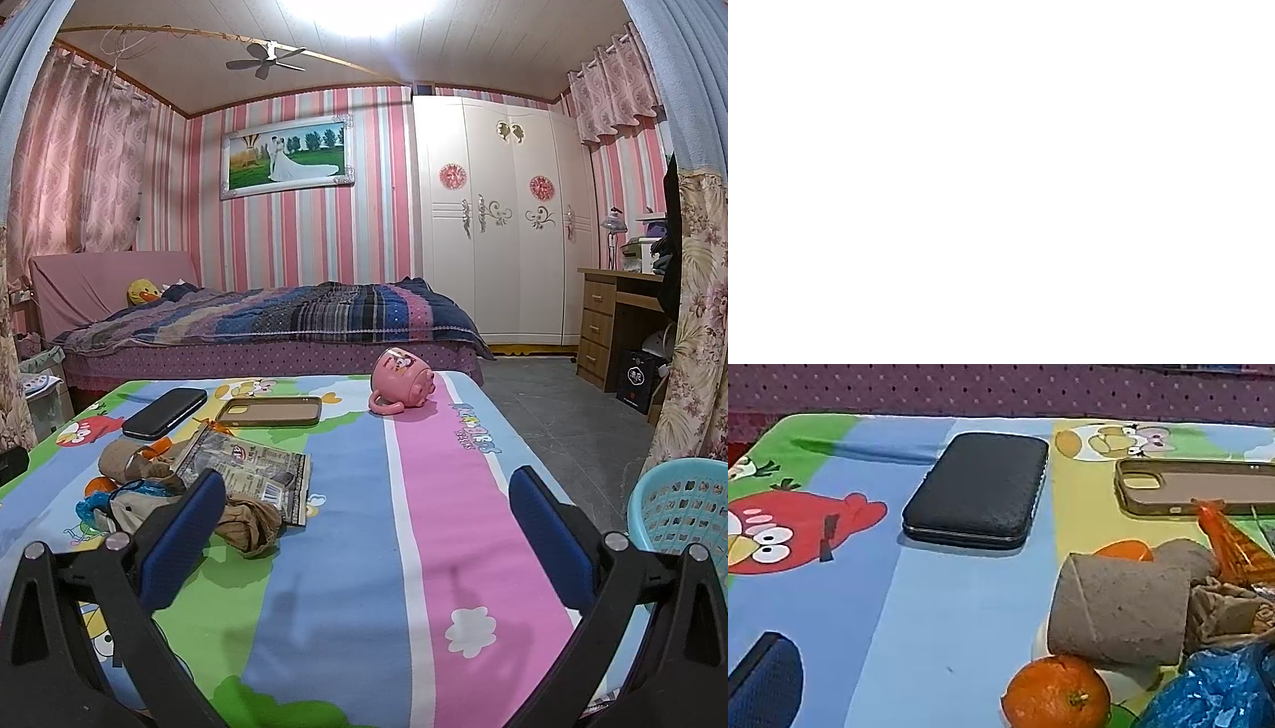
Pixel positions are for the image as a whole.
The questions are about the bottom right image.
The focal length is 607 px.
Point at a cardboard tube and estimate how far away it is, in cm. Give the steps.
Location: (1122, 622)
Opposite edges: (1052, 604), (1185, 620)
Size in the image = √((1185 - 1052)² + (620 - 604)²) = 134 px
True size ≈ 5.3 cm
Distance = focal length · true size / size in the image = 607 · 5.3 / 134 = 24.0 cm
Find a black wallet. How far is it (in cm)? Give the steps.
Location: (979, 488)
Opposite edges: (921, 483), (1038, 496)
Size in the image = √((1038 - 921)² + (496 - 483)²) = 118 px
True size ≈ 8.2 cm
Distance = focal length · true size / size in the image = 607 · 8.2 / 118 = 42.2 cm
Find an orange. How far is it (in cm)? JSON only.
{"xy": [1057, 705], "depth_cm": 21.6}
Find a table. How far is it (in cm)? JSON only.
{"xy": [891, 689], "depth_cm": 25.2}
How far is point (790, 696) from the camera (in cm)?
10.1
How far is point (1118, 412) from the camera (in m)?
1.21
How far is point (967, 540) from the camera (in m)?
0.37
